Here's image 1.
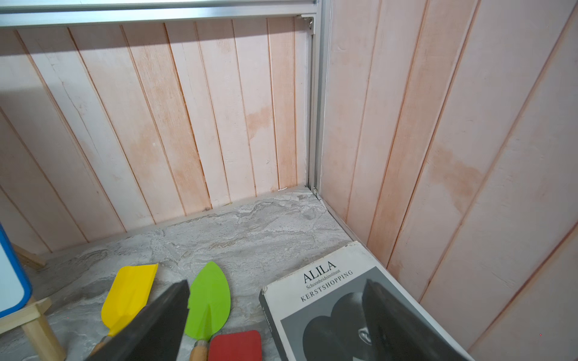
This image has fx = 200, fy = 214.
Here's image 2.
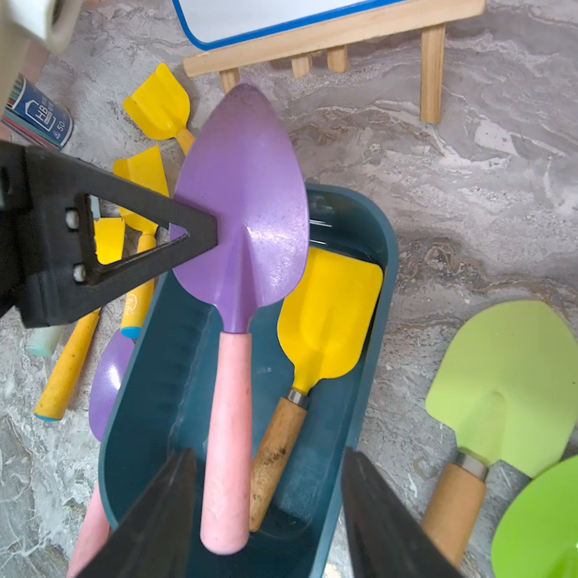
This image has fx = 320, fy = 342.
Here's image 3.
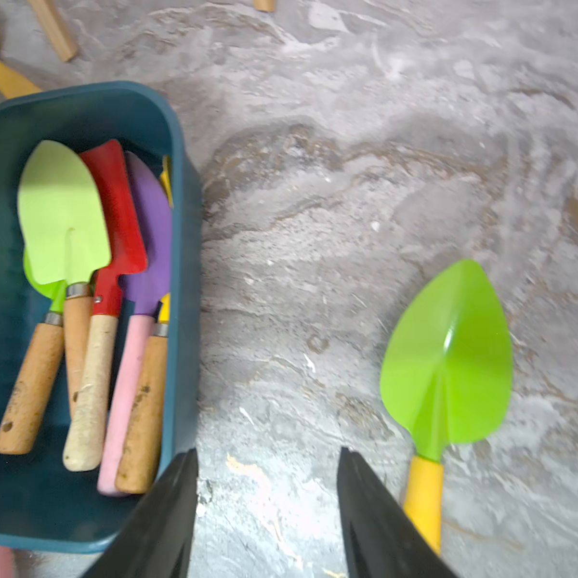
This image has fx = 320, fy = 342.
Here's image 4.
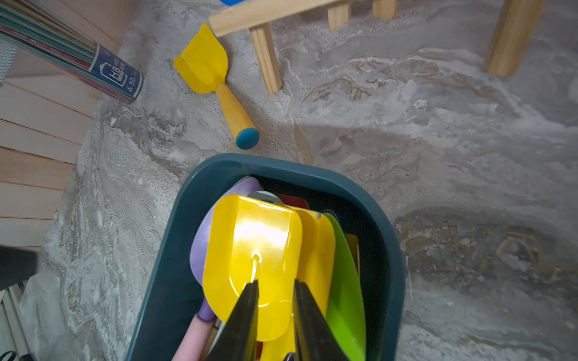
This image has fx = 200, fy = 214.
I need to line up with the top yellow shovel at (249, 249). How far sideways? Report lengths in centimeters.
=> left: 1.9 cm
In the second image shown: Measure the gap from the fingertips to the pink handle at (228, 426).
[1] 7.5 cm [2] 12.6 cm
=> [1]
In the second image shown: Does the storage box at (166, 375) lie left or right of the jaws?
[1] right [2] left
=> [2]
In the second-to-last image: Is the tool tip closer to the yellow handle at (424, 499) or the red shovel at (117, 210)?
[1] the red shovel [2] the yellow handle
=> [2]
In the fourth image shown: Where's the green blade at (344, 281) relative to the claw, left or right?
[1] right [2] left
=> [1]
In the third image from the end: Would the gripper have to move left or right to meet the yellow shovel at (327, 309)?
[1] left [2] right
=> [2]
